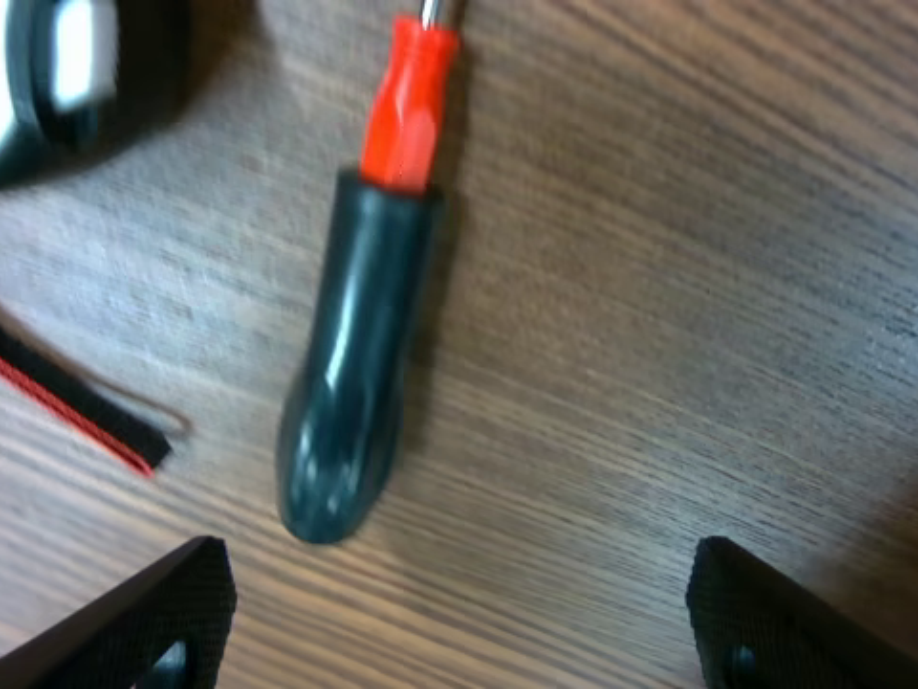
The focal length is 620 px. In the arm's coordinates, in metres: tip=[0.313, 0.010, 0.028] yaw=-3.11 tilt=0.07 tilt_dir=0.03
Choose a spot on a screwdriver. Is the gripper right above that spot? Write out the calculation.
Screwdriver: at (339, 429)
Going straight down, the gripper lands at: (476, 420)
Offset right in the picture ≈ -0.023 m
Offset up in the picture ≈ 0.010 m
Picture right, in the arm's axes = (cos(yaw), sin(yaw)) = (cos(-3.11), sin(-3.11)) = (-1.000, -0.032)
Picture up, in the arm's axes = (-sin(yaw), cos(yaw)) = (0.032, -1.000)
Move = offset right · picture right + offset up · picture up = -0.023 · (-1.000, -0.032) + 0.010 · (0.032, -1.000) = (0.023, -0.009) m
Goal = tip + move = (0.313, 0.010) + (0.023, -0.009) = (0.336, 0.001) m
Length of the move = √(0.023² + (-0.009)²) = 0.025 m
Lined up (within 0.02 m)? 0.025 ≥ 0.02, so no
